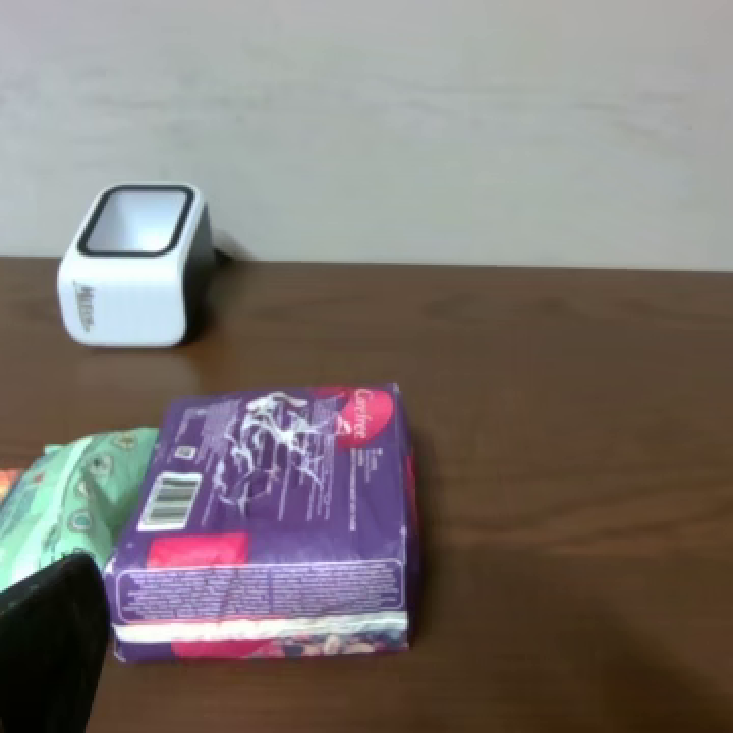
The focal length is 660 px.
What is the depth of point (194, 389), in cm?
43.1
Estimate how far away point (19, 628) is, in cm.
7.7
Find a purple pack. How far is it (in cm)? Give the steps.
Position in the image: (261, 569)
Endpoints: (125, 527), (416, 517)
Size in pixels = √((416 − 125)² + (527 − 517)²) = 291 px
Physical size ≈ 11.2 cm
Distance = focal length × physical size ÷ size in pixels = 660 × 11.2 ÷ 291 = 25.4 cm
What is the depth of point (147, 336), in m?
0.467
